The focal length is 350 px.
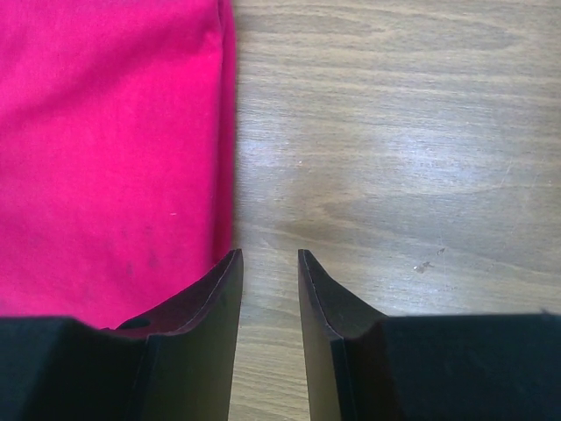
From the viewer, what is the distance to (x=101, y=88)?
188mm

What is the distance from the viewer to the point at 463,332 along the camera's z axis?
1.29 inches

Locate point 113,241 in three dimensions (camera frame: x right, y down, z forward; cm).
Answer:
(-9.7, 1.7, 19.5)

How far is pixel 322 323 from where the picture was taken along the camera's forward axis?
2.86 inches

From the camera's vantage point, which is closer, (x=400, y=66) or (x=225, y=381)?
(x=225, y=381)

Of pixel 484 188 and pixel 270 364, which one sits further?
pixel 270 364

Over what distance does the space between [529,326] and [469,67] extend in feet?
0.589

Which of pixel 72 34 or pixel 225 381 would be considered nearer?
pixel 225 381

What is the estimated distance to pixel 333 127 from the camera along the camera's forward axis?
0.188 metres

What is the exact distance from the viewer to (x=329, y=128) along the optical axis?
18.9 cm

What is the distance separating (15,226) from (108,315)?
0.251 feet

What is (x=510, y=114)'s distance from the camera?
175 millimetres

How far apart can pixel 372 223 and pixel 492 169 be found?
6.8 centimetres

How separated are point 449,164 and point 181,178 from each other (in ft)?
0.474

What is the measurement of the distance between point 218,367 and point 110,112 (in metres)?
0.158

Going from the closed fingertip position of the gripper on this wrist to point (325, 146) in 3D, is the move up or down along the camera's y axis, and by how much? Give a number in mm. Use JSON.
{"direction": "up", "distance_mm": 56}

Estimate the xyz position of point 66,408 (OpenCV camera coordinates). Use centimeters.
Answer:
(-2.2, 2.0, 3.5)

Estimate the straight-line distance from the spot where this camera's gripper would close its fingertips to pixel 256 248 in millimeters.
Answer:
59

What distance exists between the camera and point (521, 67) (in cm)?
17.1

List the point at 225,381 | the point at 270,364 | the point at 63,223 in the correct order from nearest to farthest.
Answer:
the point at 225,381 < the point at 63,223 < the point at 270,364

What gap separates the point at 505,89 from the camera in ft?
0.569

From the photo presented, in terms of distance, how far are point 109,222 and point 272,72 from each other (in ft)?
0.408

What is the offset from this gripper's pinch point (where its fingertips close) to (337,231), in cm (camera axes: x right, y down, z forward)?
(3.7, -0.8, 4.9)

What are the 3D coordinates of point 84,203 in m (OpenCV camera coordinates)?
(-0.114, -0.005, 0.196)

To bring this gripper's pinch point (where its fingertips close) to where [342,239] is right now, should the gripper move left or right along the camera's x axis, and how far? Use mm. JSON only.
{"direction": "right", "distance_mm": 40}

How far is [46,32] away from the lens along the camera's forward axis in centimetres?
18.5

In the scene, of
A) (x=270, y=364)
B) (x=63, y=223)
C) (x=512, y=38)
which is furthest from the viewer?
(x=270, y=364)
